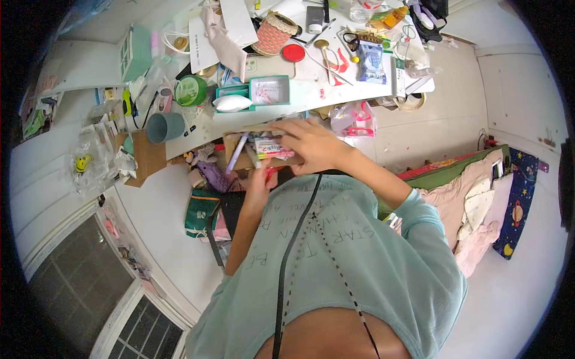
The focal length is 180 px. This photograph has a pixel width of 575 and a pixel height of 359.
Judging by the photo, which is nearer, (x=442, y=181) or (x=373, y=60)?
(x=373, y=60)

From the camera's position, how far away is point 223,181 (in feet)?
3.92

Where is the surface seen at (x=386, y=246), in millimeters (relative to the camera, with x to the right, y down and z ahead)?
(124, 81, 209)

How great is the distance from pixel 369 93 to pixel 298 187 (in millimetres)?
352

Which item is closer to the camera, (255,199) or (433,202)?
(255,199)

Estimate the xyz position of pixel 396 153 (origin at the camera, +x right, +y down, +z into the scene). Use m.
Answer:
(0.761, -0.225, 1.158)

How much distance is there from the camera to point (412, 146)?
3.661ft

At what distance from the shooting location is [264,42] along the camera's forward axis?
0.35 m

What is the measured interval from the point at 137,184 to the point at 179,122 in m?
0.25

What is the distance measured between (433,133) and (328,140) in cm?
132.4

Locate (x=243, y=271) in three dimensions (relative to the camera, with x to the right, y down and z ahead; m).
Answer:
(-0.070, 0.127, 0.241)

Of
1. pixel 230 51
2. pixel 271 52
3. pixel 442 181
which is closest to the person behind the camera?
pixel 230 51

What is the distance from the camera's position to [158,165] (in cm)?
51.8

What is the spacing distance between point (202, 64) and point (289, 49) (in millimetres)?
250

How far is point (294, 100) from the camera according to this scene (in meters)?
0.49

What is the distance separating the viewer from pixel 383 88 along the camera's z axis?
0.45 metres

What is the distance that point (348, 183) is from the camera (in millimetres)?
417

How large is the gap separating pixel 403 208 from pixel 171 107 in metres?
0.70

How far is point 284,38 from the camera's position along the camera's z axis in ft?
1.17

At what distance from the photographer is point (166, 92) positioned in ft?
1.50

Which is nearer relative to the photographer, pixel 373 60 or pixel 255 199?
pixel 255 199

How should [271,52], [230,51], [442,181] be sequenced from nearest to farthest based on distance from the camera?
[230,51] → [271,52] → [442,181]

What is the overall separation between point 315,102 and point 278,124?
0.22 metres
